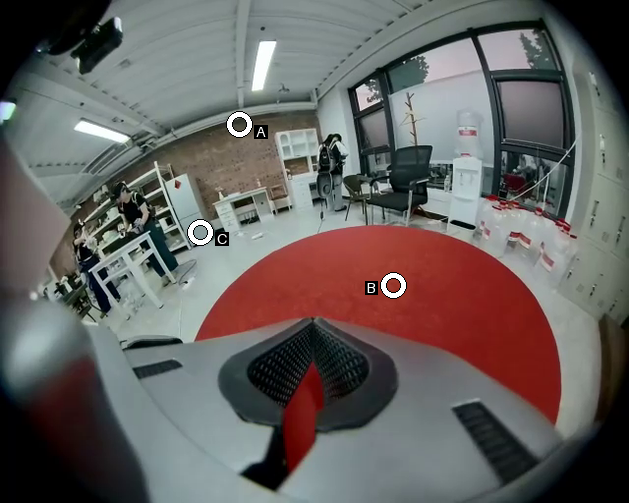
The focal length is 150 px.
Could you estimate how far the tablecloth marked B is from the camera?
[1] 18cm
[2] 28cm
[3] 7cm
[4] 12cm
1
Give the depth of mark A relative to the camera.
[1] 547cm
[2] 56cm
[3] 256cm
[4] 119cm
3
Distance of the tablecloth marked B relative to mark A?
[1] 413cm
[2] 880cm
1
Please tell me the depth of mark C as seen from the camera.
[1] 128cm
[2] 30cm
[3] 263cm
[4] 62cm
3
